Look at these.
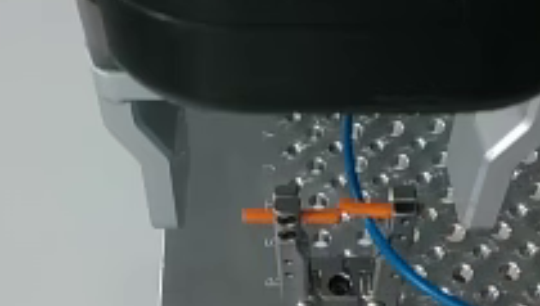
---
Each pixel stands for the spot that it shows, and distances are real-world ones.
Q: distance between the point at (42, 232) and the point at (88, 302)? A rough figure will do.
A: The distance is about 47mm.
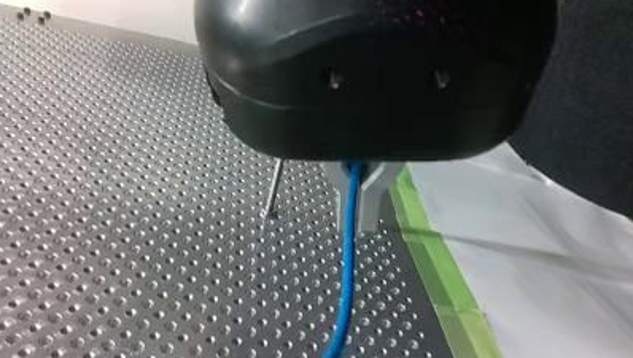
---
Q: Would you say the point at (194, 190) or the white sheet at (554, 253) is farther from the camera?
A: The farther one is the white sheet at (554, 253).
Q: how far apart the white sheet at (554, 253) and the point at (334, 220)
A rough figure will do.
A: Estimated: 289mm.
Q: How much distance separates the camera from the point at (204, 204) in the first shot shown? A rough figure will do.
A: 368mm or so.
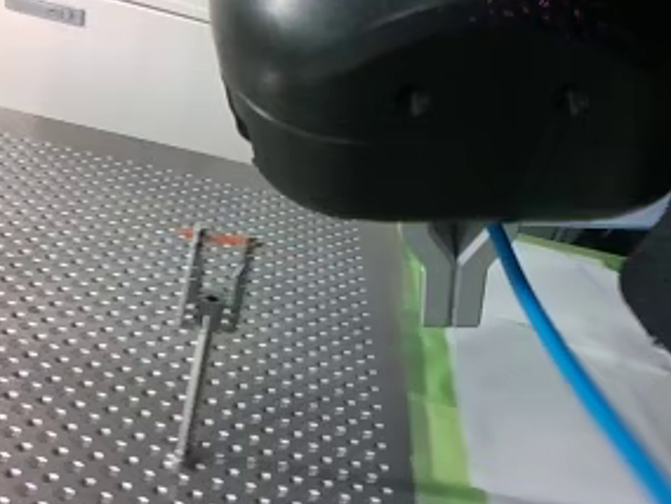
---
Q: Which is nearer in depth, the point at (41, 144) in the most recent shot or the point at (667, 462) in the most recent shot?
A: The point at (667, 462) in the most recent shot is closer.
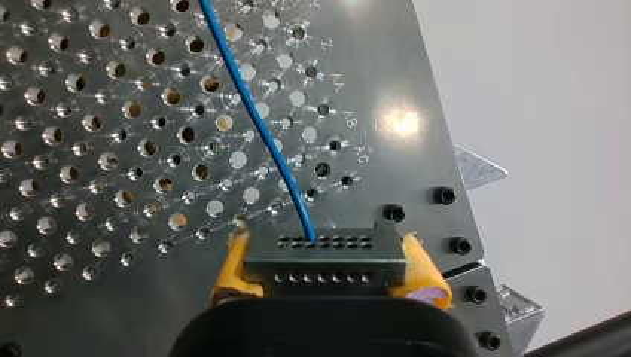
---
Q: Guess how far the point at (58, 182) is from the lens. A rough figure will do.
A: I'd estimate 221mm.
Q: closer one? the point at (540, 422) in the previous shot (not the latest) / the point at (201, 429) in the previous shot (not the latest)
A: The point at (201, 429) in the previous shot (not the latest), I think.
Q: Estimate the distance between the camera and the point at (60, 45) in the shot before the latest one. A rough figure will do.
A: The depth is 1235mm.
